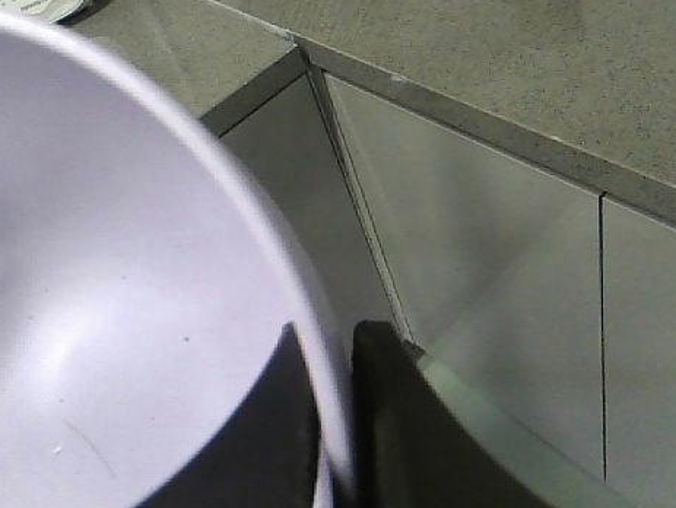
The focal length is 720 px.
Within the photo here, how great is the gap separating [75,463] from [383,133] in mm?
749

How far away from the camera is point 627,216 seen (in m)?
0.645

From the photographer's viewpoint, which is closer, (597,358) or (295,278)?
(295,278)

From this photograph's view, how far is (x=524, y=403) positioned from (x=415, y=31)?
0.642m

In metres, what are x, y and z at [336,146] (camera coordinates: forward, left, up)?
(0.999, 0.001, 0.151)

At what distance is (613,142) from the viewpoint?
610 millimetres

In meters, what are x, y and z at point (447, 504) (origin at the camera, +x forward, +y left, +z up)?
(0.070, -0.010, -0.023)

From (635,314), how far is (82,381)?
0.686 meters

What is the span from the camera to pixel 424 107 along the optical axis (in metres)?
0.757

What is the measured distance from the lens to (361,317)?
127.1 cm

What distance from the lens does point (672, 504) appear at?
100.8cm

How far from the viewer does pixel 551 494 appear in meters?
1.233

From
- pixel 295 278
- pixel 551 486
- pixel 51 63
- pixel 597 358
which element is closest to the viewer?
pixel 295 278

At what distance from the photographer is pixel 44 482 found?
164 millimetres

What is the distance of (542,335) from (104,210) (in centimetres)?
85.7

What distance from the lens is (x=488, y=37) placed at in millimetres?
750

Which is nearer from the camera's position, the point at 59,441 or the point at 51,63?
the point at 51,63
